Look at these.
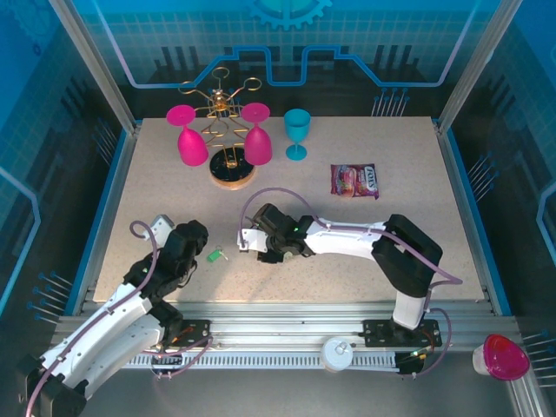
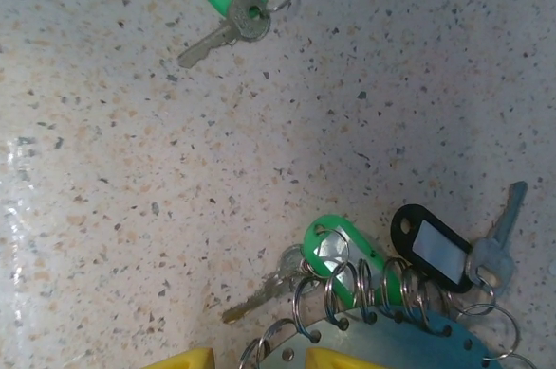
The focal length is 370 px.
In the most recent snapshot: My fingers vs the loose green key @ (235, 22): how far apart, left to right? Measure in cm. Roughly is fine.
left: 1 centimetre
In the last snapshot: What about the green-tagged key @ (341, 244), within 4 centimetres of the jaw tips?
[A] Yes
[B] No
[B] No
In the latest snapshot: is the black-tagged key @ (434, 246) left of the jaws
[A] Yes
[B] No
[B] No
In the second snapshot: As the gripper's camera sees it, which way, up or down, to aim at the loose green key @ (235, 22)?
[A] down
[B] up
[B] up
